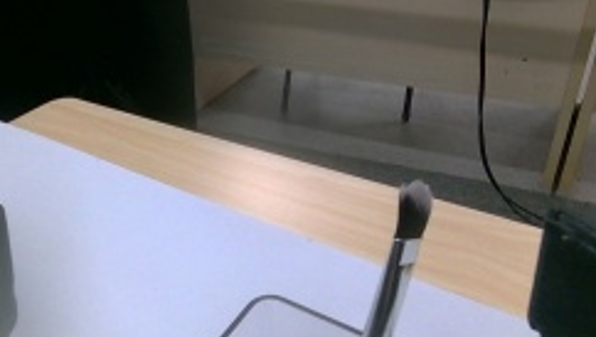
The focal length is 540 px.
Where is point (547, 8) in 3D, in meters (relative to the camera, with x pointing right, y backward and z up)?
(0.533, -1.253, 0.346)

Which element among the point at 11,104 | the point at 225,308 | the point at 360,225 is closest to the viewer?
the point at 225,308

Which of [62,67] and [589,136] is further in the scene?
[589,136]

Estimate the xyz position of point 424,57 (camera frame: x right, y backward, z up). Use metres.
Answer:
(0.315, -1.426, 0.280)

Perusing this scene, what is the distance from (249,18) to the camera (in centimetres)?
160.3

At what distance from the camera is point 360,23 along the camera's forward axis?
1.456 metres

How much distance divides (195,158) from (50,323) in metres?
0.212

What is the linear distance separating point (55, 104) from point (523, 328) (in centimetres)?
50.7

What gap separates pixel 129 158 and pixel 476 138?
1438 millimetres

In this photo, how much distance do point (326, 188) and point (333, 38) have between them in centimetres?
115.7

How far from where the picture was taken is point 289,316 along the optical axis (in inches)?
6.36

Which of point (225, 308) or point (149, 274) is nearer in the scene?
point (225, 308)

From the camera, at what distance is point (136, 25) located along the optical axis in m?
1.235

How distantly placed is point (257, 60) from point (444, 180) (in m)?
0.656

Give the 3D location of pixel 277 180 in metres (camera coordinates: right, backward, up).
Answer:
(-0.018, -0.431, -0.010)

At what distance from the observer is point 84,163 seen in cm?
42.4

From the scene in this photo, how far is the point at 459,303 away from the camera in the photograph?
0.291 metres

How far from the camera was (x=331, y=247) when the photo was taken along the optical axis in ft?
1.089

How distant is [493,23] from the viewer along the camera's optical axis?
1313 millimetres

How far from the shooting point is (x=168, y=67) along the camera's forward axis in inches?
52.08

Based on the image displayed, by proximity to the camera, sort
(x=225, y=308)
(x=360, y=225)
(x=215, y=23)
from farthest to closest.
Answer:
(x=215, y=23) > (x=360, y=225) > (x=225, y=308)

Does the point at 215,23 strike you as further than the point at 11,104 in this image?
Yes

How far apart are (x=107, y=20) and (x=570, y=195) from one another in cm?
124.8
